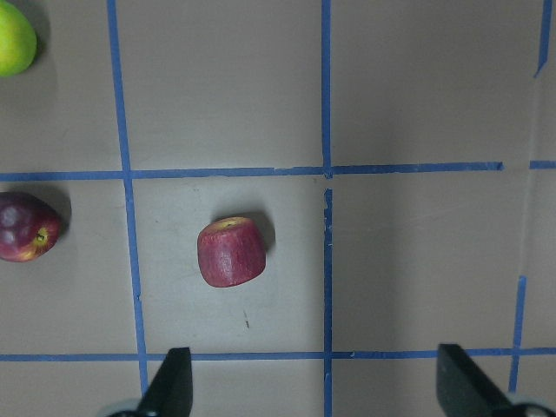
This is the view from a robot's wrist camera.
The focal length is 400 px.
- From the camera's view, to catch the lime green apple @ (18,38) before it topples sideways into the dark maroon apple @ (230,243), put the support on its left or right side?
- Right.
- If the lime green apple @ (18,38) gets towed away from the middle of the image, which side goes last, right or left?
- Right.
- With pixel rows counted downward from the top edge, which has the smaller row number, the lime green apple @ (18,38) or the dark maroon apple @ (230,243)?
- The lime green apple.
